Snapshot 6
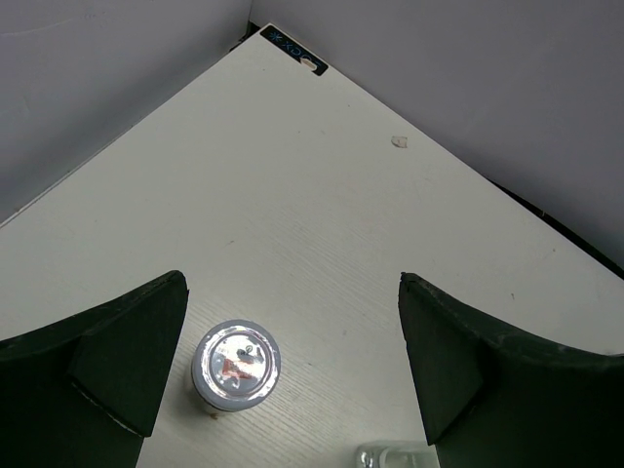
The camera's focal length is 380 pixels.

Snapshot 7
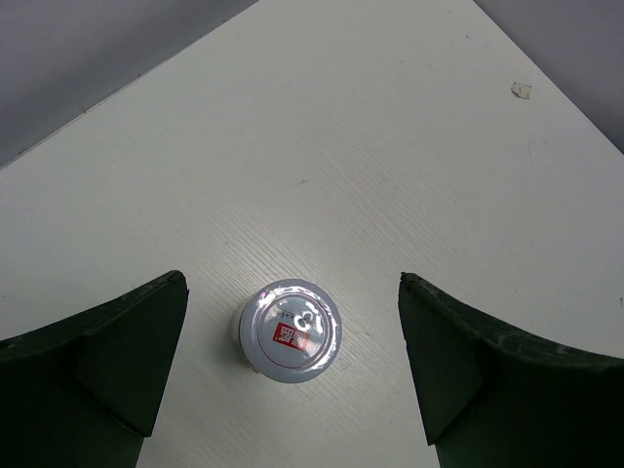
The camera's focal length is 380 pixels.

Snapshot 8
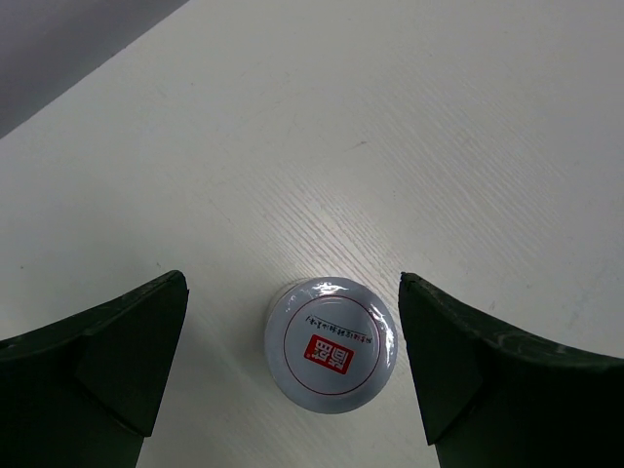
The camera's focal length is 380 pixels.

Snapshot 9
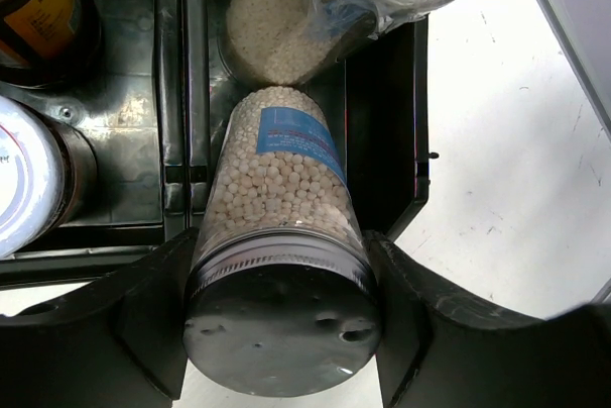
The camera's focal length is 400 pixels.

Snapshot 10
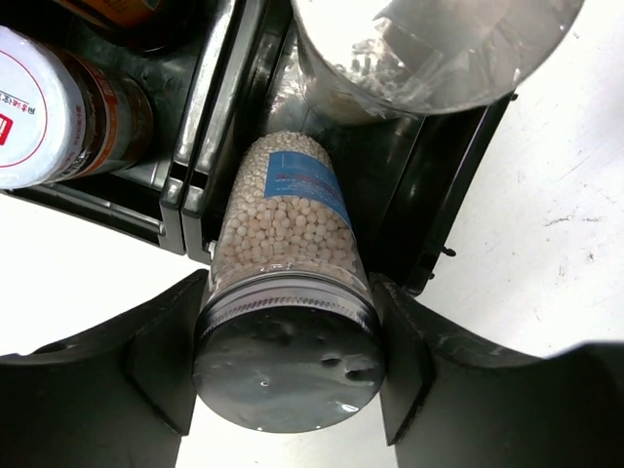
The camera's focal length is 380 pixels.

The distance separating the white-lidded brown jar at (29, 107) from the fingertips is 13.0 centimeters.
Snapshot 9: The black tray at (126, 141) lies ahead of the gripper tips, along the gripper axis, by 8.7 centimeters.
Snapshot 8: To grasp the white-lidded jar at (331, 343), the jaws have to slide right.
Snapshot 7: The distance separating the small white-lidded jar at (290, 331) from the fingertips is 8.5 centimeters.
